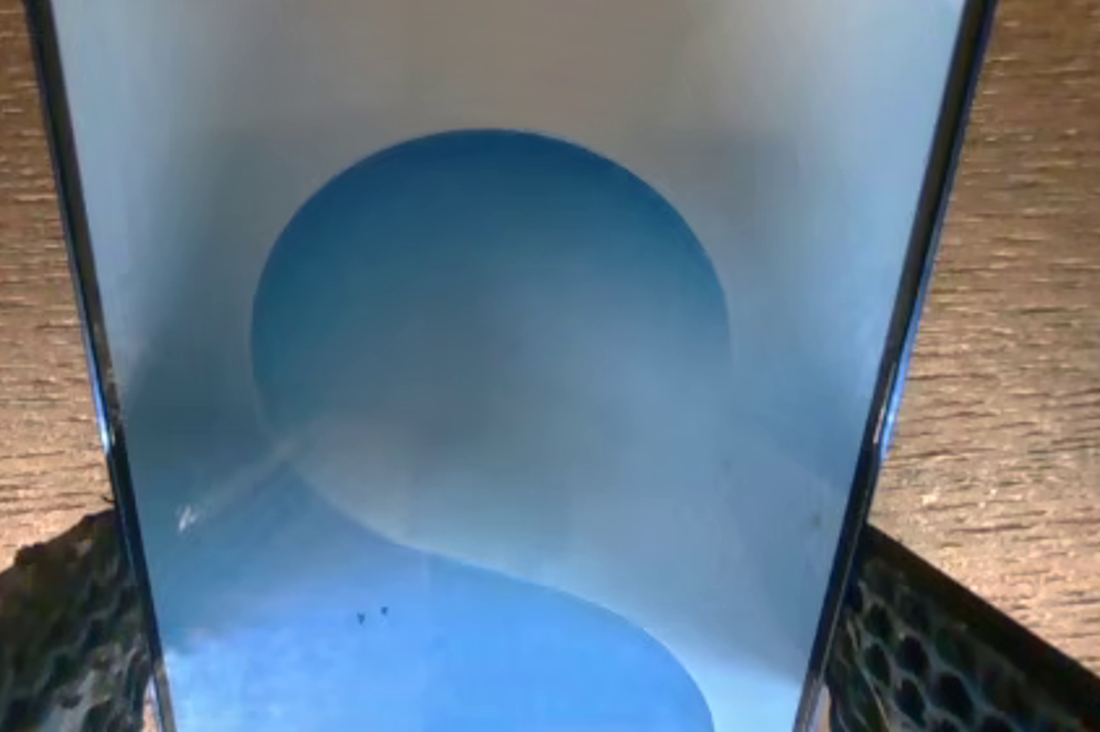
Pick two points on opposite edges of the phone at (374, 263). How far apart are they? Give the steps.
Actual size ≈ 7.5 cm
Edge pixels: (74, 263), (929, 263)
Size in pixels = 929 - 74 = 855 px
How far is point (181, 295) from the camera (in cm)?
7.6
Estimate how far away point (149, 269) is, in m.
0.075
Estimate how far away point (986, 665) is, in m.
0.063
